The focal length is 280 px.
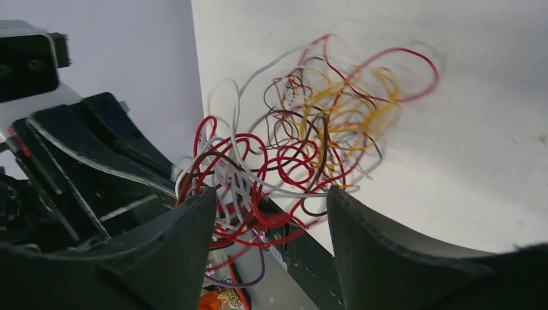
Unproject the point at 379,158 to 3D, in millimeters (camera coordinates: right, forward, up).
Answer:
(103, 272, -3)

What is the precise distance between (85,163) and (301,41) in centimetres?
25.1

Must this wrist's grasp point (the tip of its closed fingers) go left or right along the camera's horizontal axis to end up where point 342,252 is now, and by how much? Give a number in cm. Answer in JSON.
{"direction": "right", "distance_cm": 3.0}

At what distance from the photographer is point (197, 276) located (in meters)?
0.11

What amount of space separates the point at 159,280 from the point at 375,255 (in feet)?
0.20

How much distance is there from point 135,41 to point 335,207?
61.5 cm

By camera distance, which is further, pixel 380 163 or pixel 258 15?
pixel 258 15

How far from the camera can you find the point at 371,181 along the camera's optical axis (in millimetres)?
287

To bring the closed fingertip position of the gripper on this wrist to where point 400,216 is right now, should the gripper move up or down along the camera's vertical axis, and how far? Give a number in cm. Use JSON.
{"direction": "down", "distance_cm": 4.2}

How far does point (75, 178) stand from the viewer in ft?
0.58

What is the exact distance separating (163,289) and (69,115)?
161mm

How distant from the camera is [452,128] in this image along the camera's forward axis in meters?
0.21

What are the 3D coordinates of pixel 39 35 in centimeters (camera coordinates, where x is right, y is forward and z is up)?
(-15.6, 18.4, 8.0)

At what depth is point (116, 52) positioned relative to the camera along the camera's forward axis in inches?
22.65

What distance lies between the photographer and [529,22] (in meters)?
0.16

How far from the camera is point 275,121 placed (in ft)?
1.35

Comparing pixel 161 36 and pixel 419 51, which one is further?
pixel 161 36

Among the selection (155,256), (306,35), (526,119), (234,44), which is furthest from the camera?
(234,44)

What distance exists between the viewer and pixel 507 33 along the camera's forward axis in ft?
0.55

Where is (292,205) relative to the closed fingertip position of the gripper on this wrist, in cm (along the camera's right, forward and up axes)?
(3.1, 28.8, -6.1)

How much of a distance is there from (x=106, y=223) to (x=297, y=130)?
0.25 meters

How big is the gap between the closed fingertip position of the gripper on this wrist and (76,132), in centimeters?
13.3

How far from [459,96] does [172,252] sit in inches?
8.38

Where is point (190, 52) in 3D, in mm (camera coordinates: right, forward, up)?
(-194, 647, 239)

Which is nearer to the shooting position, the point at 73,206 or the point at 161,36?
the point at 73,206

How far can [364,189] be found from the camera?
29.9 cm

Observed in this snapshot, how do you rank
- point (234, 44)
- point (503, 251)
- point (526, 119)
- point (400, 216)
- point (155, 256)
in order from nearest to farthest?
point (155, 256), point (526, 119), point (503, 251), point (400, 216), point (234, 44)
